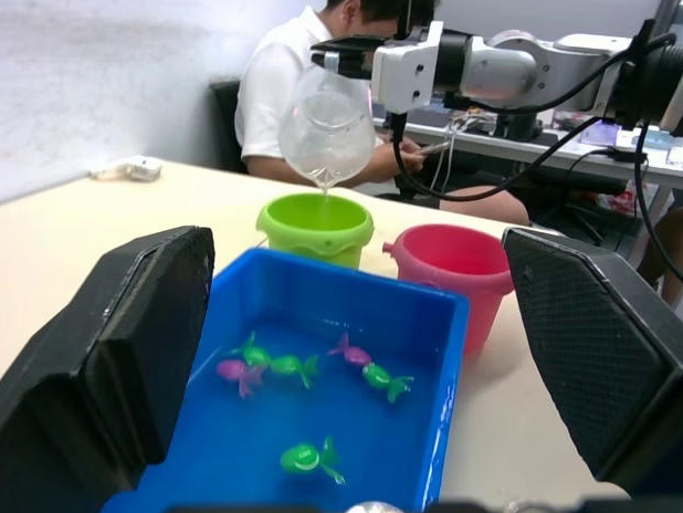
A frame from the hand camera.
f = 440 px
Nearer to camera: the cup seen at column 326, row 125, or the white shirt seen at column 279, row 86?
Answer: Comparing how far the cup seen at column 326, row 125 and the white shirt seen at column 279, row 86 are from the camera, the nearer is the cup.
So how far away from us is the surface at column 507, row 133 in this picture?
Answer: As far as I can tell, the surface at column 507, row 133 is 1061 mm from the camera.
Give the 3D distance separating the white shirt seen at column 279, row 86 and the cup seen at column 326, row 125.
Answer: From the white shirt seen at column 279, row 86 to the cup seen at column 326, row 125 it is 540 mm.
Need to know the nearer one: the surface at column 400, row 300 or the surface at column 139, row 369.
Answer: In the comparison between the surface at column 400, row 300 and the surface at column 139, row 369, the closer to the camera is the surface at column 139, row 369.
